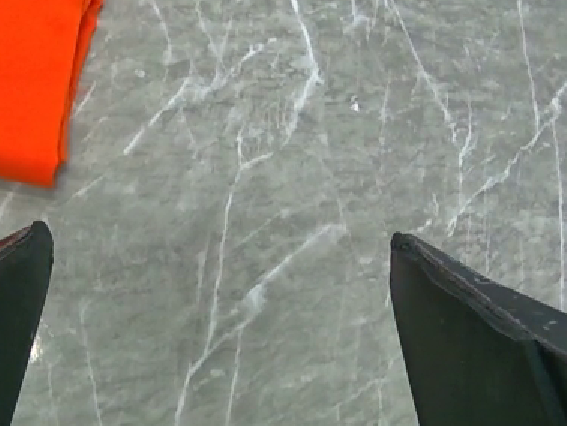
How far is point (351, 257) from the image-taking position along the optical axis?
43.3 centimetres

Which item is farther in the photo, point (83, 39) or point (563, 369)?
point (83, 39)

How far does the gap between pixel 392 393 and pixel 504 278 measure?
5.70 inches

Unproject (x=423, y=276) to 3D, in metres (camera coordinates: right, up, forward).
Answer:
(0.029, -0.013, 0.126)

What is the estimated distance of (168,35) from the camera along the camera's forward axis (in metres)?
0.437

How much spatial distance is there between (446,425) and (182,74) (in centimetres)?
36.3

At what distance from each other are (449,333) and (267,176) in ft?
1.065

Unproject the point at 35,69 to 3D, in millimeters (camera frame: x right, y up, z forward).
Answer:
(-157, 90, 356)

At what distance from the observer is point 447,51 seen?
0.554 m

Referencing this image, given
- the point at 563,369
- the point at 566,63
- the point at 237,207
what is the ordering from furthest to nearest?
1. the point at 566,63
2. the point at 237,207
3. the point at 563,369

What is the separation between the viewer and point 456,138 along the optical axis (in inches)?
20.36

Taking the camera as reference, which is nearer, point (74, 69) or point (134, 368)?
point (134, 368)

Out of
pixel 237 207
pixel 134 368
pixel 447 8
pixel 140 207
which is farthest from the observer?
pixel 447 8

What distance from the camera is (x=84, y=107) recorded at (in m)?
0.390

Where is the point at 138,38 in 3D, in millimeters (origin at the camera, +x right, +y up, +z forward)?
(-108, 131, 426)

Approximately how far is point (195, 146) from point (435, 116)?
223 mm

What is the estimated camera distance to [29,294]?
0.133 metres

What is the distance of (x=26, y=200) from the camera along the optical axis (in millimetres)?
354

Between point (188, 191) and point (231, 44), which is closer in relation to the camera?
point (188, 191)

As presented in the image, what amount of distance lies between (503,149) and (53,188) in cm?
38.5

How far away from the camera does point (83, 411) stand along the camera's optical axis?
329 millimetres

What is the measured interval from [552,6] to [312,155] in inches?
15.01

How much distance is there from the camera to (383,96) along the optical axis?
50.1cm
